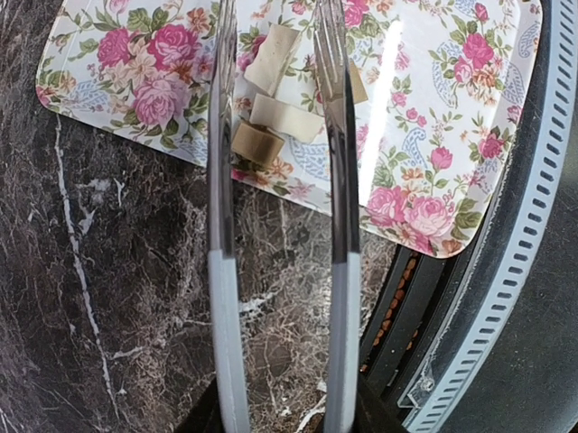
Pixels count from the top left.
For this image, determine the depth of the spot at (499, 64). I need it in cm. Its depth is about 15.3 centimetres.
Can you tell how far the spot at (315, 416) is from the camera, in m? I'd say 0.221 metres.
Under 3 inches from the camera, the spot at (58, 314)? no
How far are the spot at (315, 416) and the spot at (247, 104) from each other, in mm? Estimated: 240 millimetres.
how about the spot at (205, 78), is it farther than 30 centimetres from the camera no
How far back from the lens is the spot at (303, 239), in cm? Close to 18.4 centimetres.
